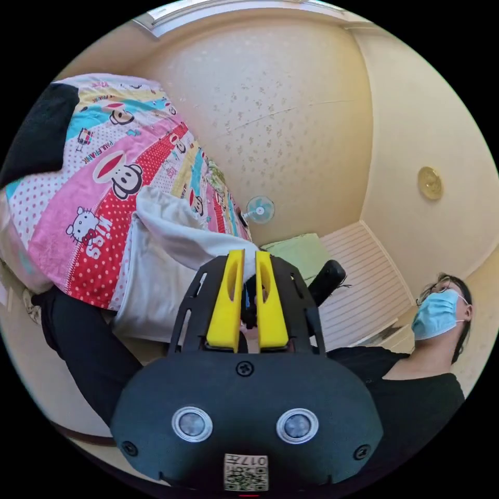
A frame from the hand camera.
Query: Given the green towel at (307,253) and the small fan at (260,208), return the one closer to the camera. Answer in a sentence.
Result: Of the green towel at (307,253) and the small fan at (260,208), the camera is closer to the small fan.
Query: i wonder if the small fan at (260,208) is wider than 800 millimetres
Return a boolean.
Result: false
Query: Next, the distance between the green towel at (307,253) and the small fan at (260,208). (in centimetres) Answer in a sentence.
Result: A straight line from the green towel at (307,253) to the small fan at (260,208) would be 129 centimetres long.
